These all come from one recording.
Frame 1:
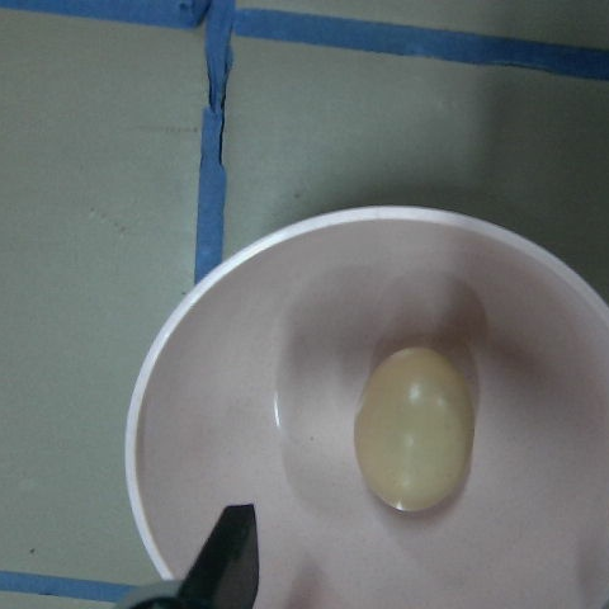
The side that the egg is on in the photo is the right.
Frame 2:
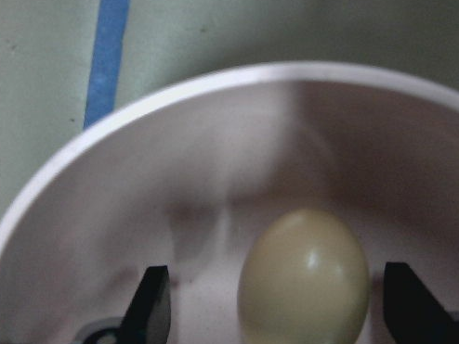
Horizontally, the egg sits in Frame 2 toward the right.
